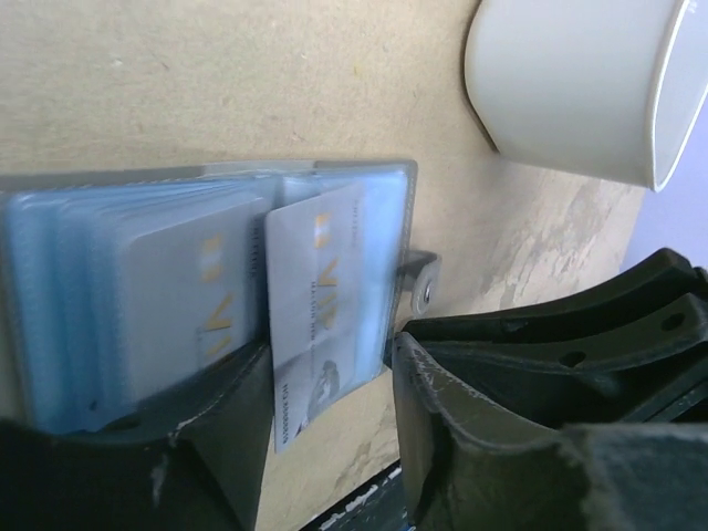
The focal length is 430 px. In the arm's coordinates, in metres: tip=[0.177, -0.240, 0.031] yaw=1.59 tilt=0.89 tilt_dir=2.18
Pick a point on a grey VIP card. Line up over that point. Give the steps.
Grey VIP card: pixel (313, 235)
Going straight down, the gripper lands at: (318, 332)
Gap right in the image ≈ -0.002 m
Gap up in the image ≈ 0.037 m
Image right, in the arm's axes = (cos(yaw), sin(yaw)) = (cos(1.59), sin(1.59)) = (-0.019, 1.000)
Image up, in the arm's axes = (-sin(yaw), cos(yaw)) = (-1.000, -0.019)
Move = gap right × image right + gap up × image up = -0.002 × (-0.019, 1.000) + 0.037 × (-1.000, -0.019) = (-0.037, -0.003) m
Goal = tip + move = (0.177, -0.240) + (-0.037, -0.003) = (0.140, -0.243) m
Length of the move = √((-0.037)² + (-0.003)²) = 0.037 m
Lined up before the move (within 0.02 m)? 0.037 ≥ 0.02, so no
